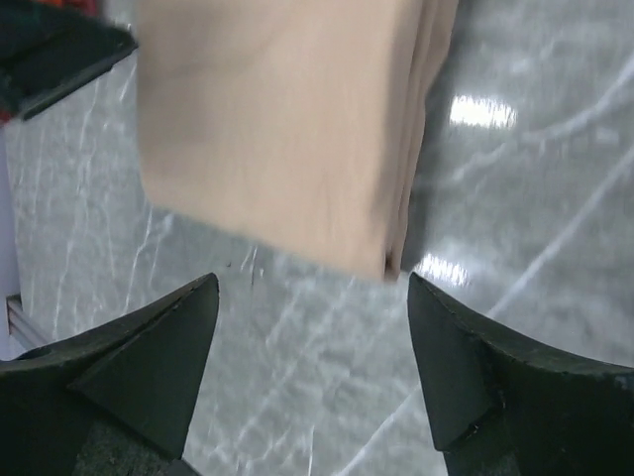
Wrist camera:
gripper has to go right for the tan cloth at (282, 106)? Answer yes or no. no
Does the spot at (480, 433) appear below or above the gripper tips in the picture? below
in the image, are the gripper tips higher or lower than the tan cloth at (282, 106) lower
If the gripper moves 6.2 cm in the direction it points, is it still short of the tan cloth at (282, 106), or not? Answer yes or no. yes
